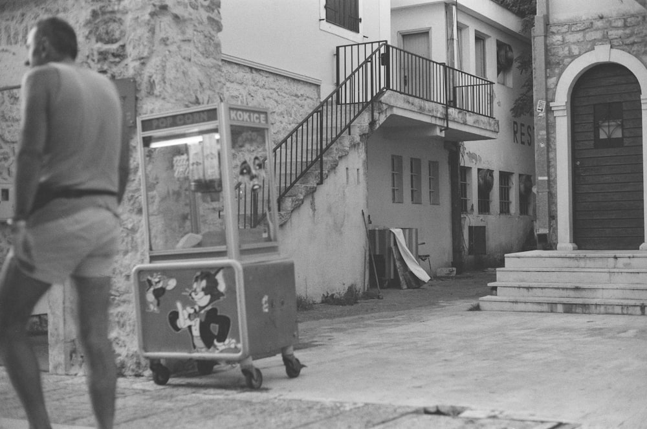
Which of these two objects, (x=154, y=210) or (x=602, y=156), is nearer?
(x=154, y=210)

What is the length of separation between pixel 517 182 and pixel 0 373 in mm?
21065

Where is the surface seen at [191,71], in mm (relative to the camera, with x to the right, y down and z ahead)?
(-1016, -1098, 7039)

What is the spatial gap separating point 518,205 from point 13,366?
76.9ft

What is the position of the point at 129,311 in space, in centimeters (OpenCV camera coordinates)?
(-146, 73, 690)

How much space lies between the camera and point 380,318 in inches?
450

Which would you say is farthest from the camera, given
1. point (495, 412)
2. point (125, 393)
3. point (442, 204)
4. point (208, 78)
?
point (442, 204)

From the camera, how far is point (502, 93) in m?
25.2

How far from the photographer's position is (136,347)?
6.85 meters

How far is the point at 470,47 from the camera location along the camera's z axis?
23.5 meters

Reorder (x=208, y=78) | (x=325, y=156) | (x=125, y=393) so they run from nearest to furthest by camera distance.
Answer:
(x=125, y=393) → (x=208, y=78) → (x=325, y=156)

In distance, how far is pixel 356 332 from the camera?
9648 mm

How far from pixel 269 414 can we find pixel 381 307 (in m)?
8.52

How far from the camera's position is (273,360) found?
24.6 feet

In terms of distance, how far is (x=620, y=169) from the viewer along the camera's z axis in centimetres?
1410

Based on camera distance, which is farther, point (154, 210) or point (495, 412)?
point (154, 210)

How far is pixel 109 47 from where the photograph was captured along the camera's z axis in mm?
6965

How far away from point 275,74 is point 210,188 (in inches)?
389

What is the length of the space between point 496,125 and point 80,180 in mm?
17850

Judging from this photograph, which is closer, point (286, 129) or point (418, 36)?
point (286, 129)

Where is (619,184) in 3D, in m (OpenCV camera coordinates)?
(4.56, -0.47, 14.12)

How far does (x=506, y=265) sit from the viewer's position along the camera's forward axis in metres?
13.0

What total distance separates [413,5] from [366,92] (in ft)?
22.8
